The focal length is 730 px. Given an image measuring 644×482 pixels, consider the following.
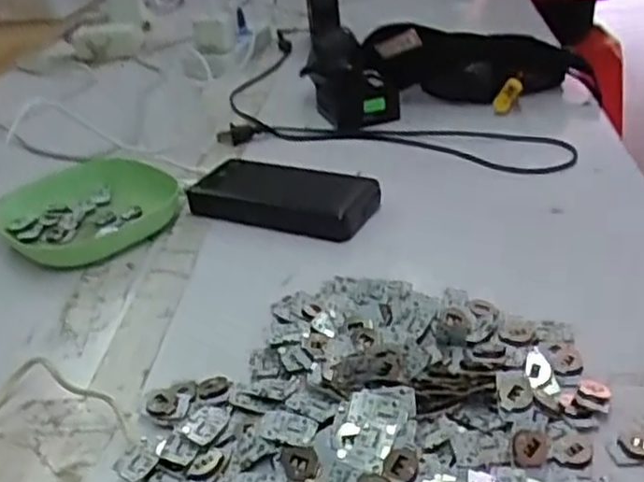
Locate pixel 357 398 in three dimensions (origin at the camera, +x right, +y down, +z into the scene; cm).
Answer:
(1.9, 8.3, 38.1)

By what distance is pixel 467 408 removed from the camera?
0.388 meters

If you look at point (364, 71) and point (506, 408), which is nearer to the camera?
point (506, 408)

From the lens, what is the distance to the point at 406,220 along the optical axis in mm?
802

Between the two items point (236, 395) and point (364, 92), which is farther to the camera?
point (364, 92)

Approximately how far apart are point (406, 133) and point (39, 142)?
15.31 inches

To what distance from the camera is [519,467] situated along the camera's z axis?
356 mm

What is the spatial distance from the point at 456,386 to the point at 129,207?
0.365 m

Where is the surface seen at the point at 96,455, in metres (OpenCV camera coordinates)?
(-0.126, 0.120, 0.407)

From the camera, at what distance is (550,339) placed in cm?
44.1

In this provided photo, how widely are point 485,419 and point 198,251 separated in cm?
28.8

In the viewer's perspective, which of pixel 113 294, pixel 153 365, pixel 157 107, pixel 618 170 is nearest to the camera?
pixel 153 365

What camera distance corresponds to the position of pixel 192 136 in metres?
0.781

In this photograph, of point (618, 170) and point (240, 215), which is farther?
point (618, 170)

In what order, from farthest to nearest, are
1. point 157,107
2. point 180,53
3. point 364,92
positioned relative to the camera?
point 180,53, point 157,107, point 364,92

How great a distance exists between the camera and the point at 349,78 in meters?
0.774

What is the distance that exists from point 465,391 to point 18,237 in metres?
0.417

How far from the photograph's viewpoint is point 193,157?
2.454ft

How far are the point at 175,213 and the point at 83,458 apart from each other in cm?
26.8

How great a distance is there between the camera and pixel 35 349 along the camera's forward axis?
50.0cm

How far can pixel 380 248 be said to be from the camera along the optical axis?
852 millimetres

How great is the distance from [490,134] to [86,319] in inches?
17.10

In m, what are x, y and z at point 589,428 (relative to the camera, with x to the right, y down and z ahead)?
(0.141, 0.099, 0.380)
